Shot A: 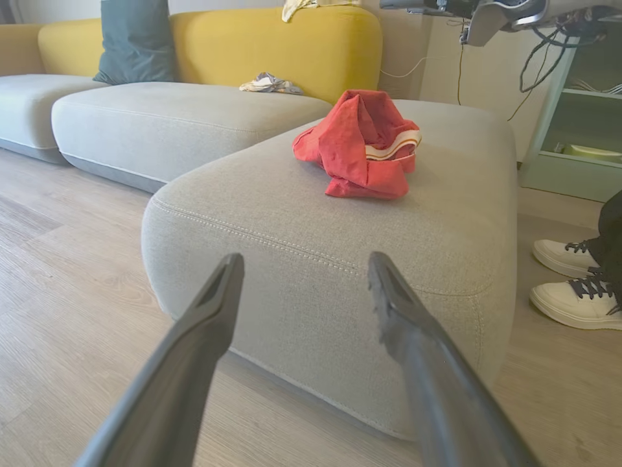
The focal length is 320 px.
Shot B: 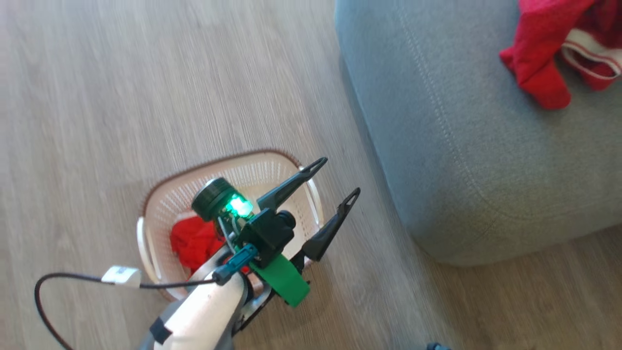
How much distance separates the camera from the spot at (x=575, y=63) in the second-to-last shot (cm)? about 111.2 centimetres
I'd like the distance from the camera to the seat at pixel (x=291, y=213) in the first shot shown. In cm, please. about 42.9 centimetres
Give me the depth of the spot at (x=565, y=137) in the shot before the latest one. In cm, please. about 125.7 centimetres
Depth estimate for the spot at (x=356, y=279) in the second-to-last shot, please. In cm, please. about 35.8 centimetres
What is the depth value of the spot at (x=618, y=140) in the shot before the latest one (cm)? about 119.2 centimetres
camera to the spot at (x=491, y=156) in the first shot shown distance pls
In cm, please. about 63.3 centimetres
